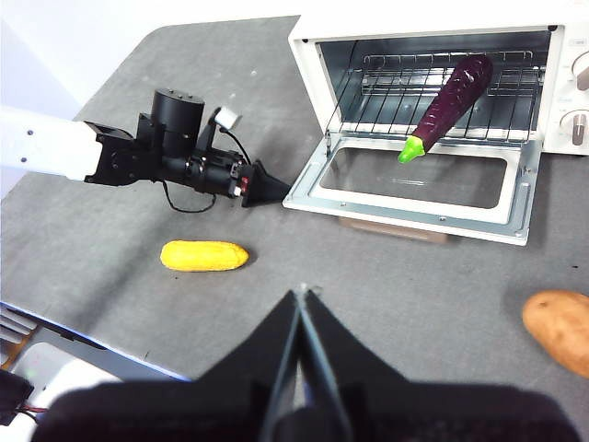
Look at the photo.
**In this image, is the eggplant at pixel (454,97) narrower than 5 cm?**
yes

**Which would the camera see as farther away: the corn cob at pixel (204,254) or the brown potato at pixel (559,331)?**
the corn cob

**How far from the camera would you say the oven door at pixel (417,208) is?**
roughly 50.6 cm

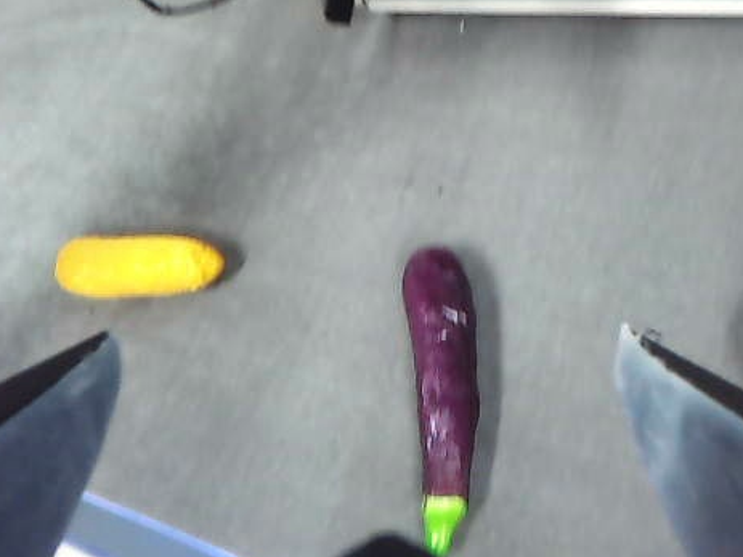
**How far from the camera would you say the eggplant at pixel (443,366) is?**
roughly 39.0 cm

